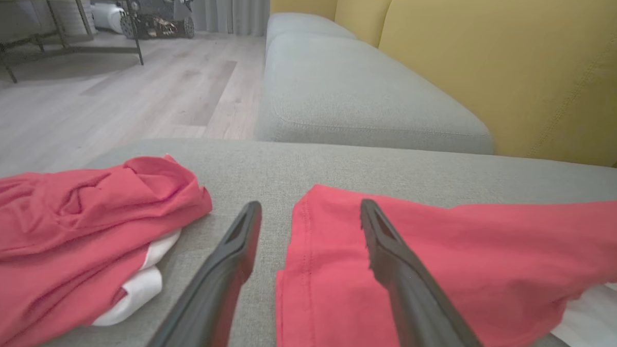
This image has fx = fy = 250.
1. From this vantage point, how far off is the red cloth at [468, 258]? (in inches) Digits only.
6.5
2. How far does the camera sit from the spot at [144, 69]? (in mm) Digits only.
1750
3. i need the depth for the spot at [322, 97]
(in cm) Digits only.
58.4
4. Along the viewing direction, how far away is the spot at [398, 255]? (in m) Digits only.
0.075
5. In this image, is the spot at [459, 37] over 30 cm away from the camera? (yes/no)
Yes.
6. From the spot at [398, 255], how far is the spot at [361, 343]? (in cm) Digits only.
8.4
